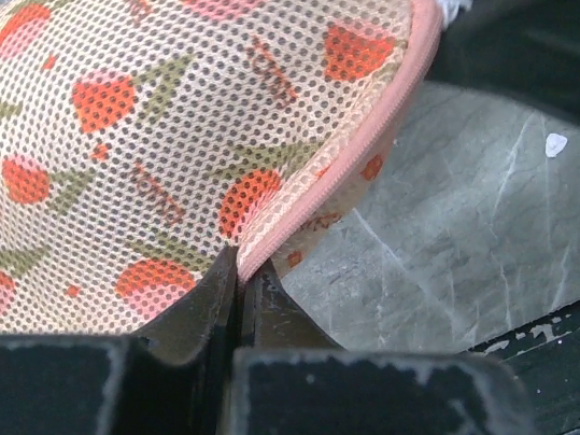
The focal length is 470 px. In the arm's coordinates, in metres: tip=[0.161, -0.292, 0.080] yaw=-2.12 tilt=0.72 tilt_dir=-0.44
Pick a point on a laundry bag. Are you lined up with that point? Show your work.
Laundry bag: pixel (82, 126)
Where the gripper would land if lowered vertically: (269, 214)
Offset right in the image ≈ -0.054 m
Offset up in the image ≈ 0.042 m
Image right, in the arm's axes = (cos(yaw), sin(yaw)) = (cos(-2.12), sin(-2.12)) = (-0.522, -0.853)
Image up, in the arm's axes = (-sin(yaw), cos(yaw)) = (0.853, -0.522)
Move = offset right * image right + offset up * image up = -0.054 * (-0.522, -0.853) + 0.042 * (0.853, -0.522) = (0.064, 0.024) m
Target = tip + move = (0.161, -0.292) + (0.064, 0.024) = (0.225, -0.268) m
Length of the move = sqrt(0.064^2 + 0.024^2) = 0.068 m
Lined up (within 0.02 m)? 0.068 >= 0.02, so no
